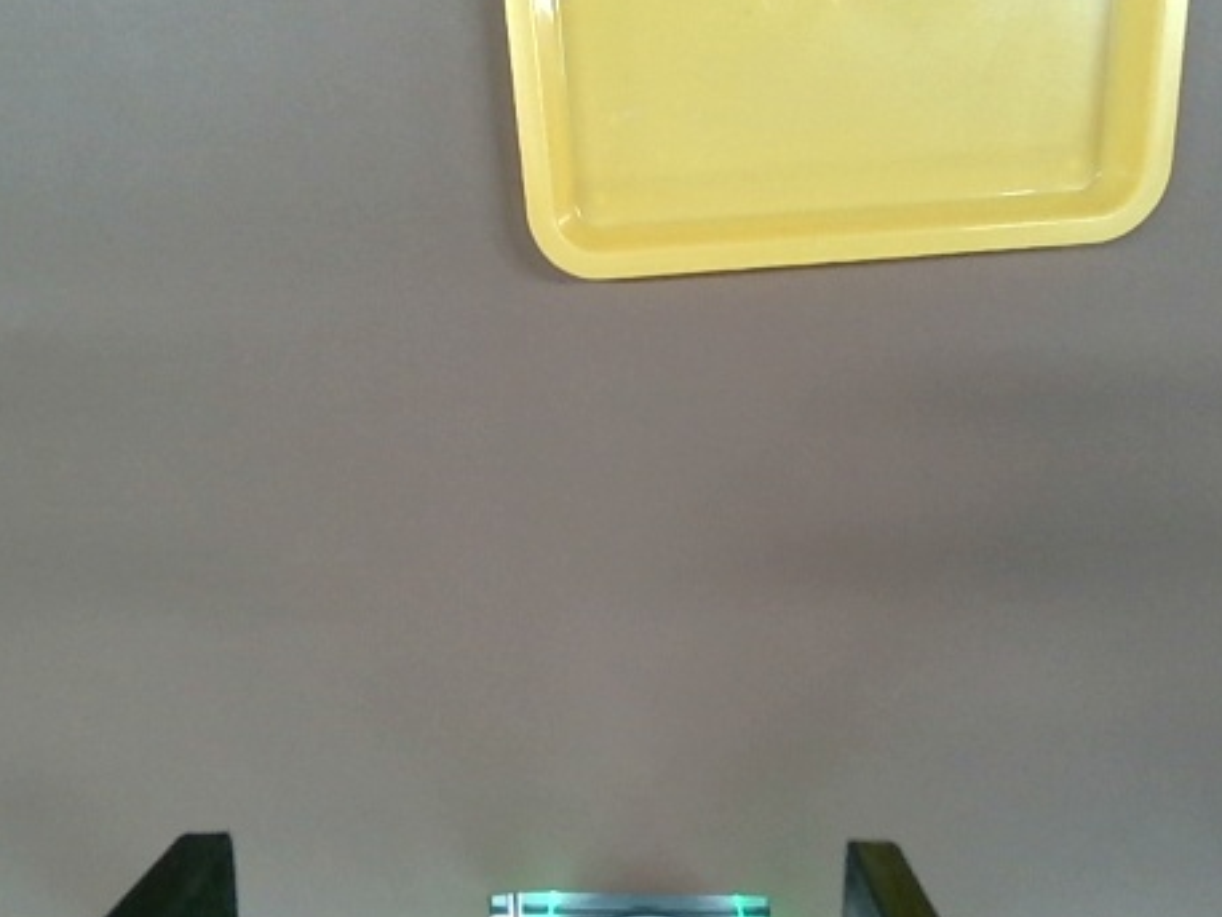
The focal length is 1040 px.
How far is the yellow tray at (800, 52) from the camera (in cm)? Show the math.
Physical size ≈ 33.3 cm
Edge pixels: (512, 58), (1180, 58)
Size in the image = 1180 − 512 = 668 px
Depth = focal length × physical size ÷ size in the image = 1040 × 33.3 ÷ 668 = 51.8 cm
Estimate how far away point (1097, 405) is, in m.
0.594
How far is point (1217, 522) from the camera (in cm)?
61.7
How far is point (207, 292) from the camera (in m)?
0.578
